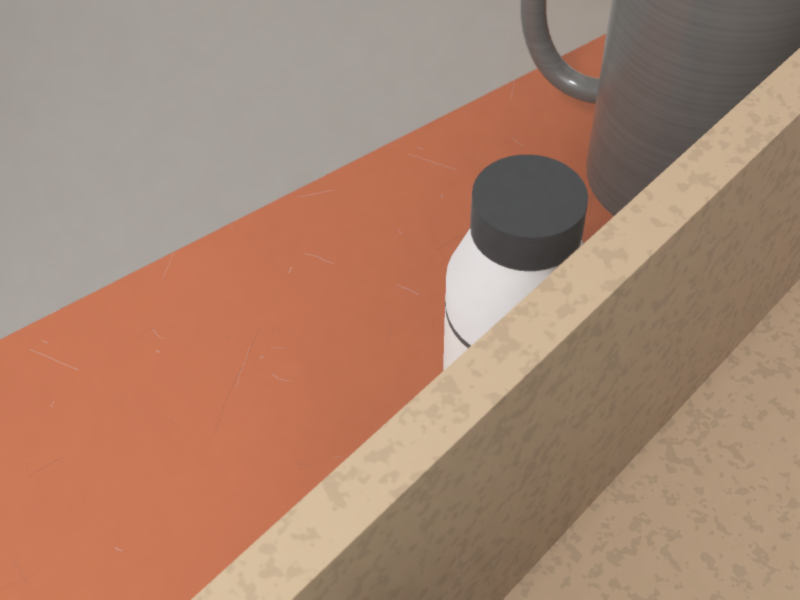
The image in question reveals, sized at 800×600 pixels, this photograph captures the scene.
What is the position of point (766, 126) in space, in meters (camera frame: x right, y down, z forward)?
(0.094, -0.045, 0.296)

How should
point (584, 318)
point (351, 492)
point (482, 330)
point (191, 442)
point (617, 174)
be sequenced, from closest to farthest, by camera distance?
point (351, 492) < point (584, 318) < point (482, 330) < point (191, 442) < point (617, 174)

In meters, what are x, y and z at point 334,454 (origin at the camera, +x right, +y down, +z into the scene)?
(-0.021, 0.050, 0.375)

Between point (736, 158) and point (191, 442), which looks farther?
point (191, 442)

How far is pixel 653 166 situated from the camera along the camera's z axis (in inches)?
16.10

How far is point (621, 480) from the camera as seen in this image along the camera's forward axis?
1.195 feet

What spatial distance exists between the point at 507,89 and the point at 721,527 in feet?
0.704

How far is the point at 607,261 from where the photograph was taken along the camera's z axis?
267mm

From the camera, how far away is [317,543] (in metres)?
0.223

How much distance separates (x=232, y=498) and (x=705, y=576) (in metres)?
0.147

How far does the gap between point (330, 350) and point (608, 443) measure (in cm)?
11.1

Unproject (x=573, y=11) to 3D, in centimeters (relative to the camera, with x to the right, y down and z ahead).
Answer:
(24.3, -40.3, 160.7)

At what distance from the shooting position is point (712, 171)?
0.286 meters

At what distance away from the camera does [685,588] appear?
0.341 metres

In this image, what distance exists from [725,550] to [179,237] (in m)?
1.072

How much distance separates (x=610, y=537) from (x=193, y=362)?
15.3 centimetres

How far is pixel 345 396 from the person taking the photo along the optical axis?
38.9 cm

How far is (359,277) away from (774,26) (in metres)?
0.165

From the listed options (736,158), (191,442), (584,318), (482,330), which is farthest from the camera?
(191,442)

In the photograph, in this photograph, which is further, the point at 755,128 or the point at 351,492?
the point at 755,128

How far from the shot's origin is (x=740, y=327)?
1.260 feet

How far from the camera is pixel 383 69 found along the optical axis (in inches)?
60.41
